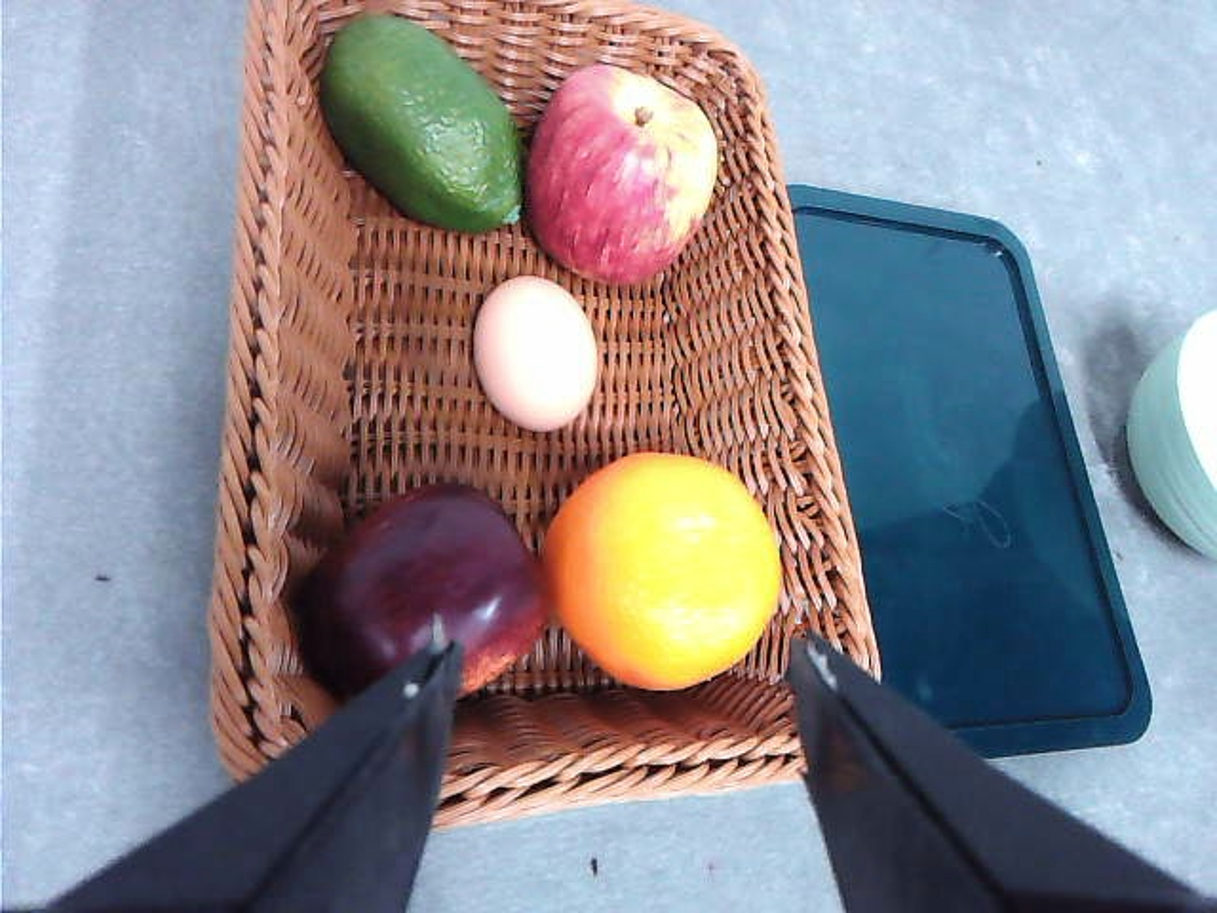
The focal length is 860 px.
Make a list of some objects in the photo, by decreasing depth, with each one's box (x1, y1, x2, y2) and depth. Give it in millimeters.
- dark teal tray: [791, 186, 1150, 755]; 387 mm
- brown wicker basket: [211, 0, 879, 824]; 306 mm
- red apple: [527, 65, 717, 283]; 299 mm
- green avocado: [321, 15, 521, 232]; 295 mm
- orange fruit: [544, 453, 782, 690]; 256 mm
- dark purple fruit: [297, 485, 548, 696]; 236 mm

